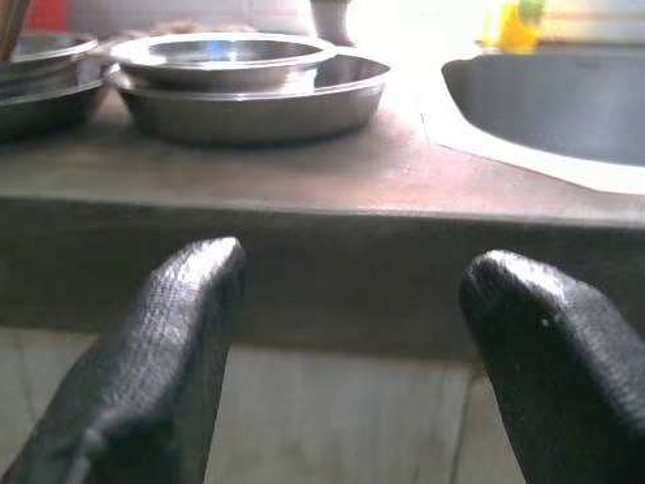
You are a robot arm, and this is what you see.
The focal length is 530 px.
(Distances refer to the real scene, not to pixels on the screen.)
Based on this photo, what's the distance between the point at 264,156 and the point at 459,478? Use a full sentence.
A string stretched from the point at 264,156 to the point at 459,478 would measure 8.7 inches.
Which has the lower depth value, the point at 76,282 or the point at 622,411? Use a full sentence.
The point at 76,282 and the point at 622,411 differ in depth, and the closer of them is the point at 622,411.
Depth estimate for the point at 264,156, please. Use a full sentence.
The distance from the camera to the point at 264,156 comes out to 11.3 inches.
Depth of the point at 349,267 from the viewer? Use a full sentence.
The point at 349,267 lies at roughly 9.3 inches from the camera.
